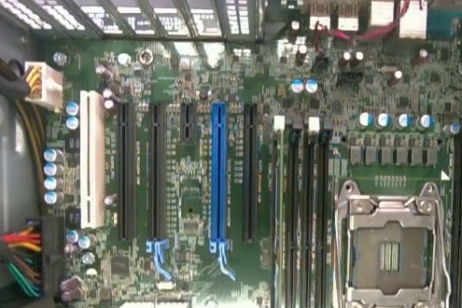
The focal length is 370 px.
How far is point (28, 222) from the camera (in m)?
0.22
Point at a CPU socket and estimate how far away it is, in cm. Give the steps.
Position in the image: (387, 239)
Endpoints: (333, 255), (443, 255)
Size in pixels = 443 - 333 = 110 px
Actual size ≈ 7.7 cm
Distance = focal length * actual size / size in pixels = 370 * 7.7 / 110 = 25.9 cm
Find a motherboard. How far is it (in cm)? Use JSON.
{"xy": [328, 178], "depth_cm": 24.7}
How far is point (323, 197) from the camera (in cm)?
24.8
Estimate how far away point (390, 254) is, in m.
0.25
